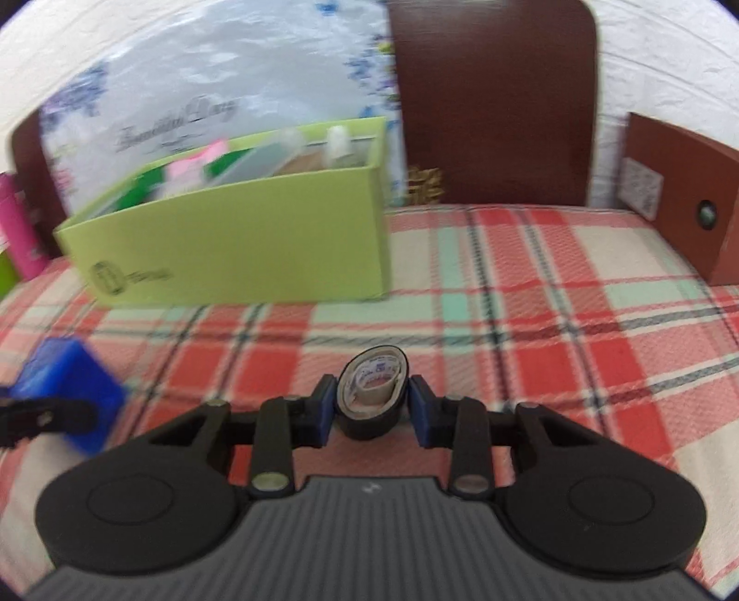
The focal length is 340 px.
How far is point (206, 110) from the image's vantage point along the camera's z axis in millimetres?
283

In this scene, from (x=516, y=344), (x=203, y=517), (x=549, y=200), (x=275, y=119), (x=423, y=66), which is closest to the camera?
(x=203, y=517)

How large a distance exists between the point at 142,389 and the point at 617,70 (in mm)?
521

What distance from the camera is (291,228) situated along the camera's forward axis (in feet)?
0.61

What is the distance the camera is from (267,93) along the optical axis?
0.902 feet

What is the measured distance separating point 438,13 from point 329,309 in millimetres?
275

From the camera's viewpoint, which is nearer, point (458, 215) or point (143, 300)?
point (143, 300)

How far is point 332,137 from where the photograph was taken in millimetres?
288

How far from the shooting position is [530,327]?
0.618ft

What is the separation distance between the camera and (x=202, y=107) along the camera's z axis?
281mm

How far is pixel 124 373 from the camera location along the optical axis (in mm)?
187

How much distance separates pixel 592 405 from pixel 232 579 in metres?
0.17

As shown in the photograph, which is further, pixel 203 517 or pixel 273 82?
pixel 273 82

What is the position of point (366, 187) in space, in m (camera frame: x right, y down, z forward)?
(-0.002, -0.057, 0.169)

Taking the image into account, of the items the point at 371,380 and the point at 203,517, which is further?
the point at 371,380

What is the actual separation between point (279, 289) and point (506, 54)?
0.942 ft

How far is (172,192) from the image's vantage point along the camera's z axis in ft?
0.69

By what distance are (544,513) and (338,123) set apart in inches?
12.59

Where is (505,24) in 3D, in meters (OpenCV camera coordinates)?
(0.123, -0.253, 0.219)

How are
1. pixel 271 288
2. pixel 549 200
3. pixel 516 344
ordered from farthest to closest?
pixel 549 200 → pixel 271 288 → pixel 516 344

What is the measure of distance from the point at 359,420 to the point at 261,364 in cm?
9.0

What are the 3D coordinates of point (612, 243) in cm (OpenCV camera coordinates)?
(20.8, -4.9, 24.0)

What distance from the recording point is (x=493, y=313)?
20.1 centimetres
